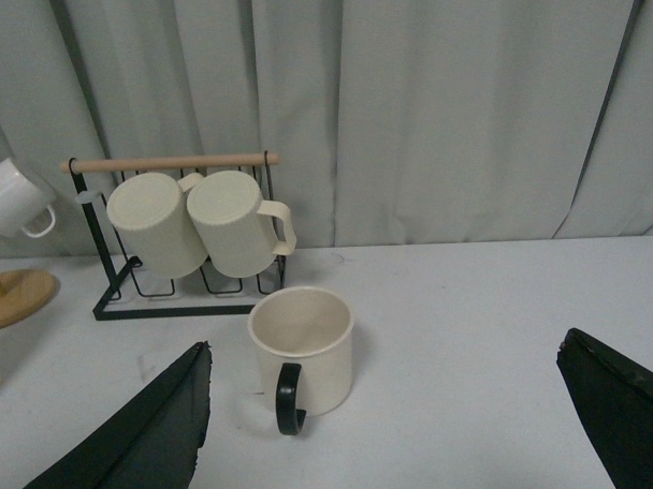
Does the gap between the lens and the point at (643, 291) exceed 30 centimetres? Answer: yes
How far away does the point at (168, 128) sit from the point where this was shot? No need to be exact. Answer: approx. 53 centimetres
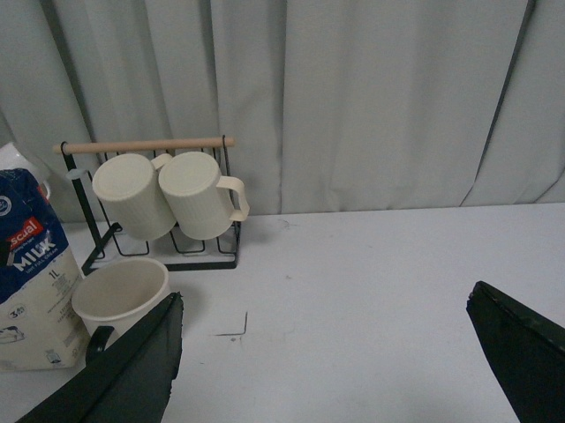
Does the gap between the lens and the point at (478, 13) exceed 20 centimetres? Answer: yes
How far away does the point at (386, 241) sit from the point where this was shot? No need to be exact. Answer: approx. 56 centimetres
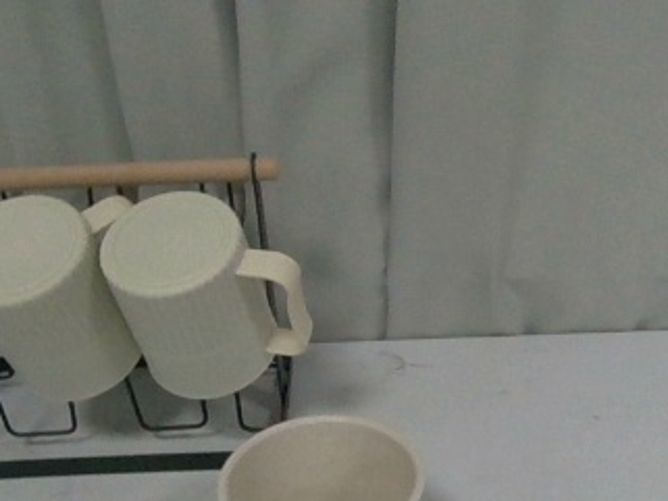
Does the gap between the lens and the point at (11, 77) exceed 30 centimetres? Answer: yes
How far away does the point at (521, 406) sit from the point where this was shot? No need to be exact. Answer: approx. 55 centimetres
